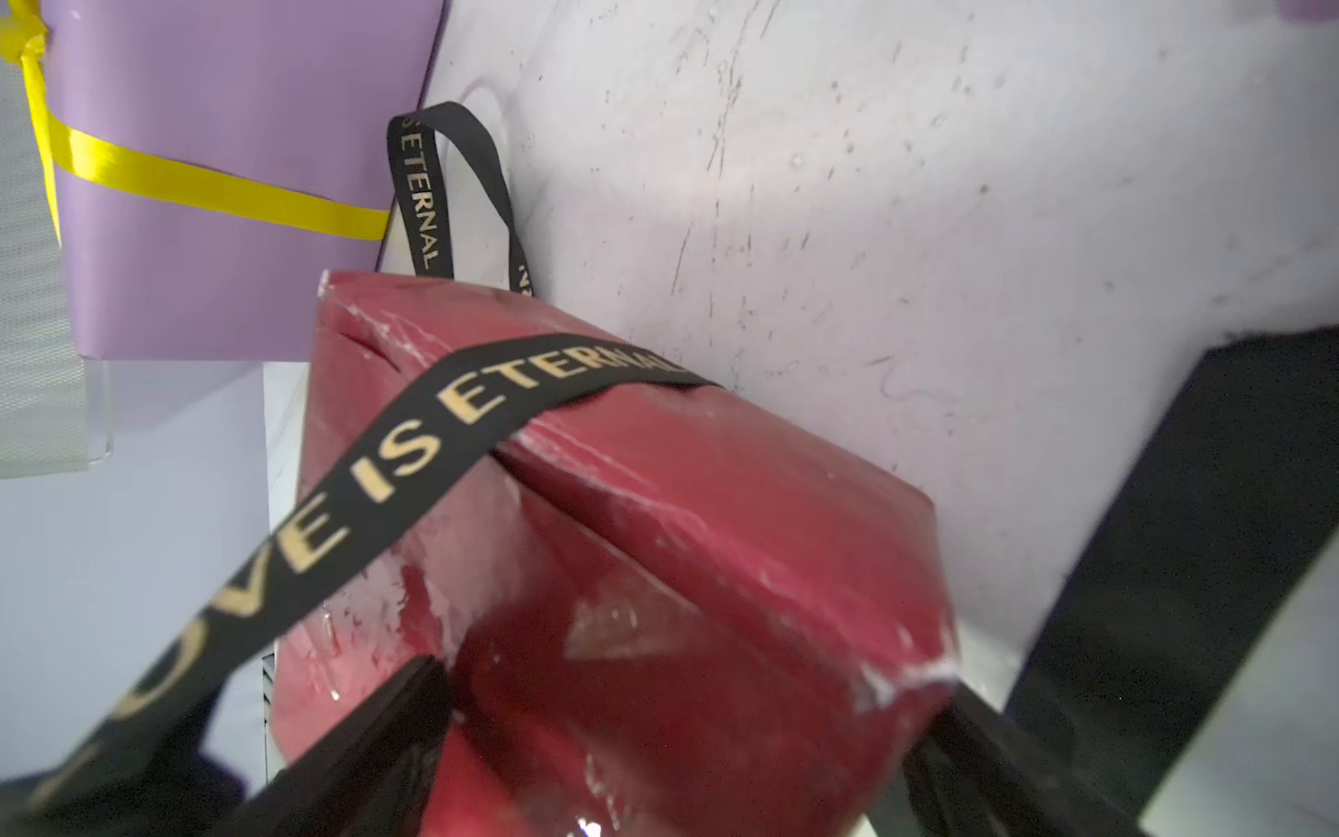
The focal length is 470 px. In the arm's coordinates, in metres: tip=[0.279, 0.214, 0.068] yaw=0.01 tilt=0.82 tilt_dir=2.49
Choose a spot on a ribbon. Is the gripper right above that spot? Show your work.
Ribbon: at (114, 167)
Where the gripper would land: (664, 676)
Gap right in the picture ≈ -0.260 m
Gap up in the picture ≈ 0.152 m
Picture right, in the arm's axes = (cos(yaw), sin(yaw)) = (cos(0.01), sin(0.01)) = (1.000, 0.010)
Picture up, in the arm's axes = (-sin(yaw), cos(yaw)) = (-0.010, 1.000)
Move = gap right × picture right + gap up × picture up = -0.260 × (1.000, 0.010) + 0.152 × (-0.010, 1.000) = (-0.262, 0.149) m
Target = tip + move = (0.279, 0.214) + (-0.262, 0.149) = (0.017, 0.363) m
Length of the move = √((-0.262)² + 0.149²) = 0.301 m
Lined up (within 0.02 m)? 0.301 ≥ 0.02, so no
